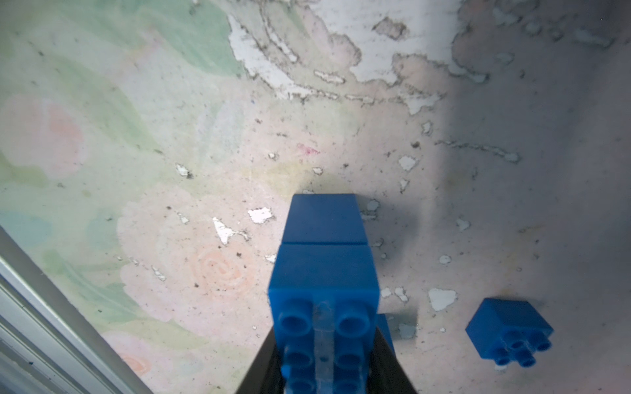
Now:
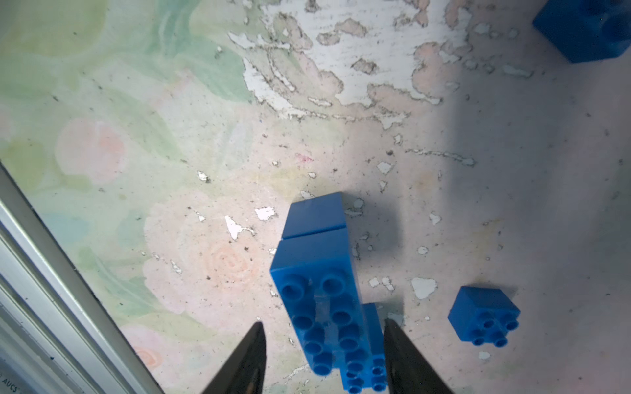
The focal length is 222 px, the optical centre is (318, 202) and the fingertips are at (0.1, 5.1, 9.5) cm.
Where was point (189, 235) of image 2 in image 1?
[171, 239]
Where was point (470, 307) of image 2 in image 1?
[496, 324]
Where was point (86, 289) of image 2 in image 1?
[58, 295]
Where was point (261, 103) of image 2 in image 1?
[253, 78]
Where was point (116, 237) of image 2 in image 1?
[85, 239]
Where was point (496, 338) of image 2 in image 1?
[522, 357]
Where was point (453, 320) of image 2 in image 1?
[472, 333]
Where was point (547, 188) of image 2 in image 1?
[603, 191]
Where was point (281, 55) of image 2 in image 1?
[279, 11]
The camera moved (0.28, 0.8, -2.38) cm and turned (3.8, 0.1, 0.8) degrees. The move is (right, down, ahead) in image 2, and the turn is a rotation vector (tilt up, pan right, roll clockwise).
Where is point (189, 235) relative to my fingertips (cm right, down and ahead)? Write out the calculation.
Same point in image 1: (171, 239)
Lens distortion: small
Without the rotation = (171, 239) rotated by (-3.8, -0.1, -0.8) degrees = (169, 256)
Parallax in y = 256 - 235 = 21 px
Pixels from centre = 256 - 202 = 54 px
Depth = (focal length * move down - pixels from centre * move ahead) / parallax = (222 * 0.8 - 54 * (-2.38)) / 21 = (177.6 - (-128.52)) / 21 = 306.12 / 21 = 14.6 cm
Right of the camera: about -8.5 cm
Down from the camera: about 2.0 cm
From the fingertips = (right, down, depth) - fingertips = (-8.5, 2.0, 14.6) - (0.1, 5.1, 9.5) = (-8.6, -3.1, 5.1) cm
Is that point where the fingertips would close? no
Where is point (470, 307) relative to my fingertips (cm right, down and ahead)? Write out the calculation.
Same point in image 1: (496, 324)
Lens distortion: small
Without the rotation = (496, 324) rotated by (-3.8, -0.1, -0.8) degrees = (504, 341)
Parallax in x = 504 - 470 = 34 px
Pixels from centre = 504 - 318 = 186 px
Depth = (focal length * move right - pixels from centre * move ahead) / parallax = (222 * 0.28 - 186 * (-2.38)) / 34 = (62.16 - (-442.68)) / 34 = 504.84 / 34 = 14.8 cm
Right of the camera: about 10.1 cm
Down from the camera: about 6.6 cm
From the fingertips = (right, down, depth) - fingertips = (10.1, 6.6, 14.8) - (0.1, 5.1, 9.5) = (10.0, 1.5, 5.3) cm
Is that point where the fingertips would close? no
